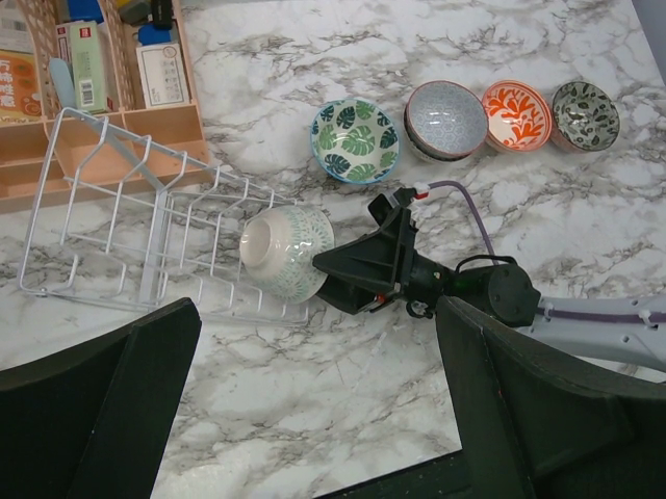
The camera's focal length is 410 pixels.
Say how far the teal-green bowl at (355, 140) is from the red-orange patterned round ceramic bowl at (518, 113).
Answer: about 26.9 cm
Determine whether the teal-green bowl at (355, 140) is narrower than 20 cm. Write 1 for yes and 0 for no.
Answer: 1
What's the camera depth reading for the blue-grey patterned bowl at (447, 120)?
Answer: about 57.6 cm
